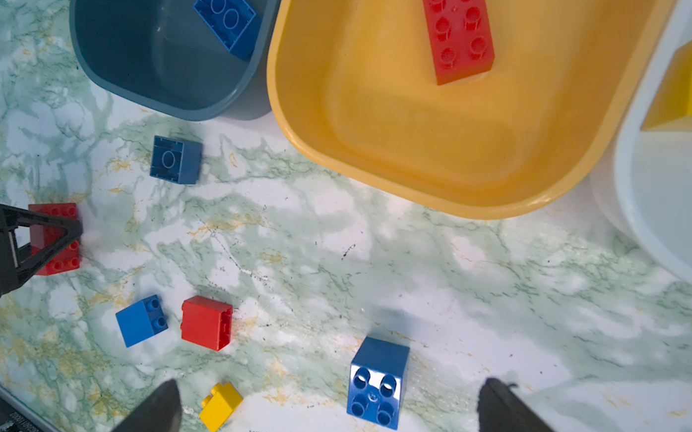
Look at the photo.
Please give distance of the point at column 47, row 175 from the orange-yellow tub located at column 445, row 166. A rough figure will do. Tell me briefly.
Around 40 centimeters.
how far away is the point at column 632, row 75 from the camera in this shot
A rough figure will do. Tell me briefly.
Roughly 13 centimeters from the viewpoint.
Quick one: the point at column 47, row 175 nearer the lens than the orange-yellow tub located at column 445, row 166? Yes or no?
No.
